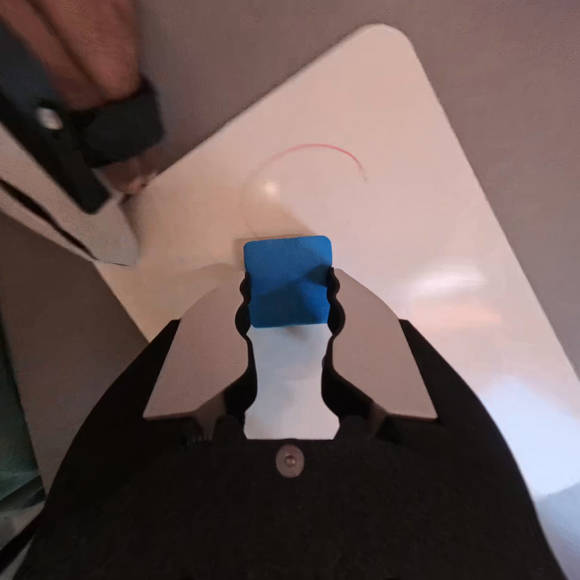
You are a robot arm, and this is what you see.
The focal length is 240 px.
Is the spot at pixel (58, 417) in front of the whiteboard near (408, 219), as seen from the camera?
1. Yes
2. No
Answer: 2.
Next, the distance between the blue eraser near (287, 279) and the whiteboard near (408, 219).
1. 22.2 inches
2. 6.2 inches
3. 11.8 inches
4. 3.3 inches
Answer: 4.
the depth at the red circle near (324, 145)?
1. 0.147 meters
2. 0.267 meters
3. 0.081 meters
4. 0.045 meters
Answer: 1.
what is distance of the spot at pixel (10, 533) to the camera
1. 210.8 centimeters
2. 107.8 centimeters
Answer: 2.
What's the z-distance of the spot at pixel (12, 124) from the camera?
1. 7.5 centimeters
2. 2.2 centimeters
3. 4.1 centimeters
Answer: 1.
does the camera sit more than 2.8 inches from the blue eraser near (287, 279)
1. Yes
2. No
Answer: 1.
